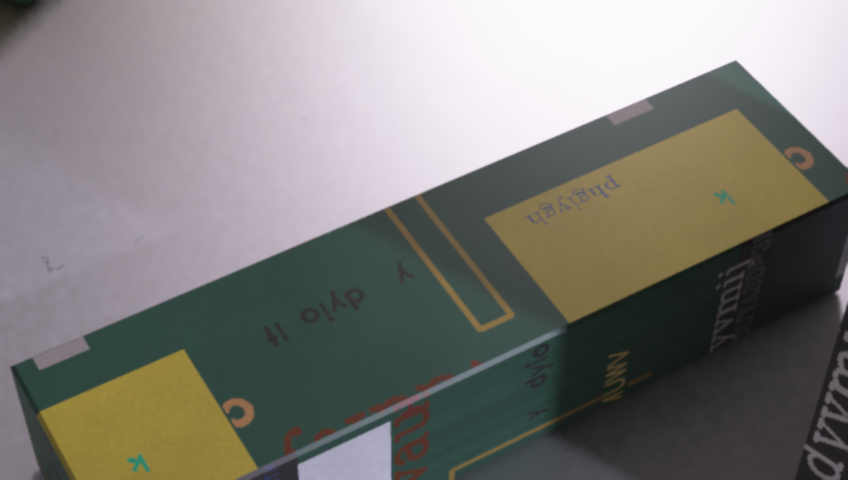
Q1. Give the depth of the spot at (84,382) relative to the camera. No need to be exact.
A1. 0.33 m.

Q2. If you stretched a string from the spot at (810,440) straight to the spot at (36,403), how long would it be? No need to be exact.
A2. 0.15 m.

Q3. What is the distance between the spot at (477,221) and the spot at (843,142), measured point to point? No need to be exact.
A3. 0.11 m.

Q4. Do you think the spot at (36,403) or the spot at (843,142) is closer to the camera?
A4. The spot at (36,403).

